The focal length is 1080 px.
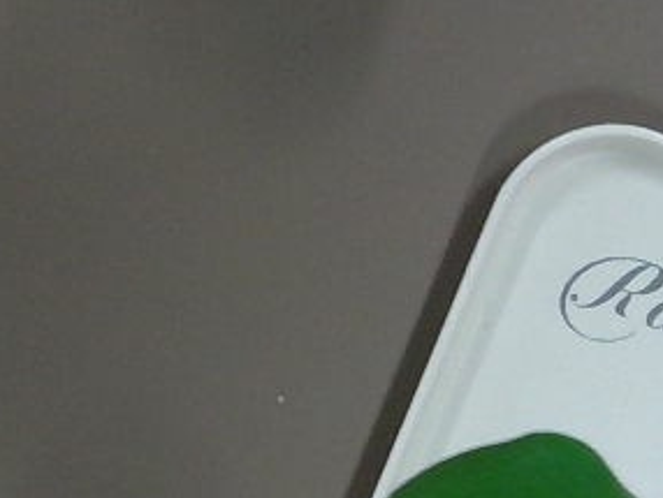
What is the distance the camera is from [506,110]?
0.305 metres

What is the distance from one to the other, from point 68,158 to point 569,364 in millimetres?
159

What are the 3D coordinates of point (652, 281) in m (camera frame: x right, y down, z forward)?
(0.093, 0.009, 0.307)

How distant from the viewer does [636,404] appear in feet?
1.031

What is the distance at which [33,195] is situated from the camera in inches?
12.81

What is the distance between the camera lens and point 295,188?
31.6 cm

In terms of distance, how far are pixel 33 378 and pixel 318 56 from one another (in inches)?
5.13

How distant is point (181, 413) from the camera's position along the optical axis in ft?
1.090

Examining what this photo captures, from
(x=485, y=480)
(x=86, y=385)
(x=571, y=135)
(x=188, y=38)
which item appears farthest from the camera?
(x=86, y=385)

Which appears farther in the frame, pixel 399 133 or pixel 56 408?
pixel 56 408

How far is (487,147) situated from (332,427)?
0.096 metres

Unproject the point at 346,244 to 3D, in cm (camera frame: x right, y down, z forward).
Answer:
(0.5, -0.1, 31.7)

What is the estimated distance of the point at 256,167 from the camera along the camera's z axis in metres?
0.316

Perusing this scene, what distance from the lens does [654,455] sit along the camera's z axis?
1.038 feet

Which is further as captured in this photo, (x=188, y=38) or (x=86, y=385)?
(x=86, y=385)

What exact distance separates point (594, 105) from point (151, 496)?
17.8 centimetres

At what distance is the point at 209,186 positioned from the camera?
0.319 meters

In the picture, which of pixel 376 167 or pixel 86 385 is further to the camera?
pixel 86 385

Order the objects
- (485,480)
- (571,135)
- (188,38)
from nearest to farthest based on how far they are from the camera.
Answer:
1. (485,480)
2. (571,135)
3. (188,38)

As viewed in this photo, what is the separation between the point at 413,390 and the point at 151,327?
0.264 feet

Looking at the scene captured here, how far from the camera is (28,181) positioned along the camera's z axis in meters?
0.325

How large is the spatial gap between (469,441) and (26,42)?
0.174 meters

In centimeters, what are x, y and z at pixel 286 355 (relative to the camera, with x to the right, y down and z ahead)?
(-1.3, 3.2, 32.5)
